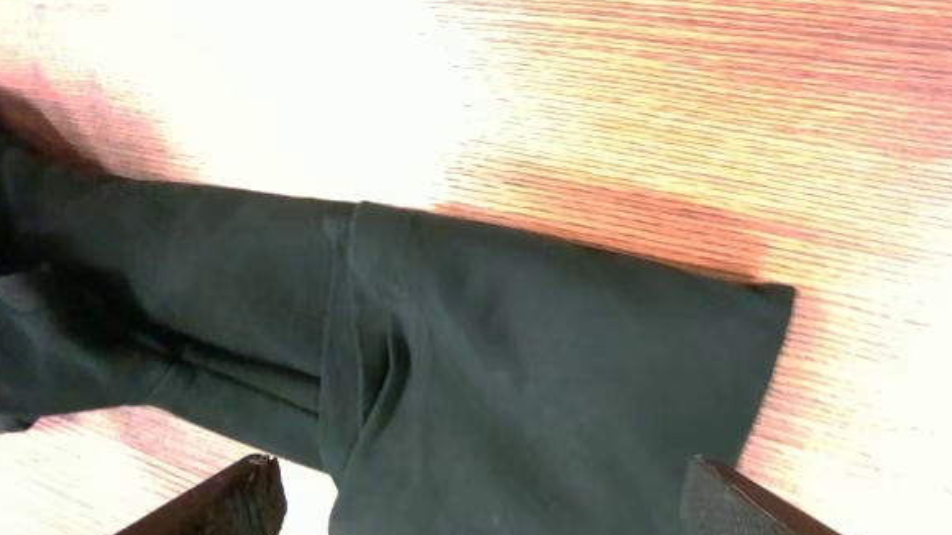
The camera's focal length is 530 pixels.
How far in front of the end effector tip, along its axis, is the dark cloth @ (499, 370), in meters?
The axial distance from the jaws to the dark cloth @ (499, 370) is 0.103 m.
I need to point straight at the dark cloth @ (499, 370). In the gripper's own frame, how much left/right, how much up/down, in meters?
Aligning the claw with the dark cloth @ (499, 370) in the gripper's frame takes 0.006 m right and 0.044 m down.
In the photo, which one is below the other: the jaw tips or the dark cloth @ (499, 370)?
The jaw tips appear below the dark cloth @ (499, 370) in the photo.
